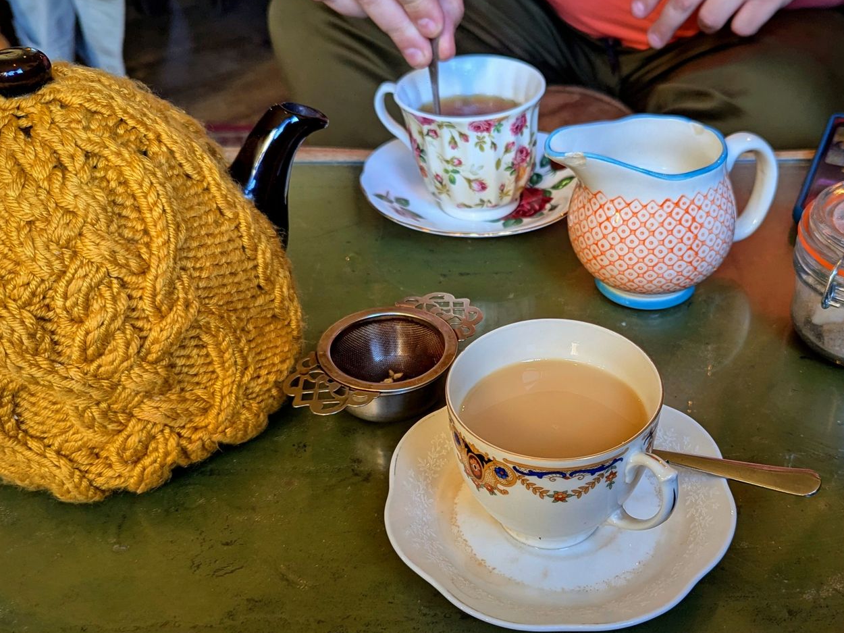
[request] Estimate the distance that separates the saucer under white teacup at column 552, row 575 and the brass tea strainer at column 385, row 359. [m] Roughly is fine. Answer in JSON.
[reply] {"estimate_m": 0.15}
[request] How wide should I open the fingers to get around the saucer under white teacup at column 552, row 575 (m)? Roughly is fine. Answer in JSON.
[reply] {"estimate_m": 0.13}
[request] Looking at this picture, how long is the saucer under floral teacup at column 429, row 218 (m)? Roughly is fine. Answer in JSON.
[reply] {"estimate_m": 0.13}
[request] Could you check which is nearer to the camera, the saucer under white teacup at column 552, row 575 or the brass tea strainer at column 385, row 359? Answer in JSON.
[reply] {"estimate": "saucer under white teacup"}
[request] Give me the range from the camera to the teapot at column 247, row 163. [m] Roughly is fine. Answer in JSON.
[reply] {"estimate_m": 0.47}
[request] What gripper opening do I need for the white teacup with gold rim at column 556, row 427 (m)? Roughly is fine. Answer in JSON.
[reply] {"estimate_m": 0.09}
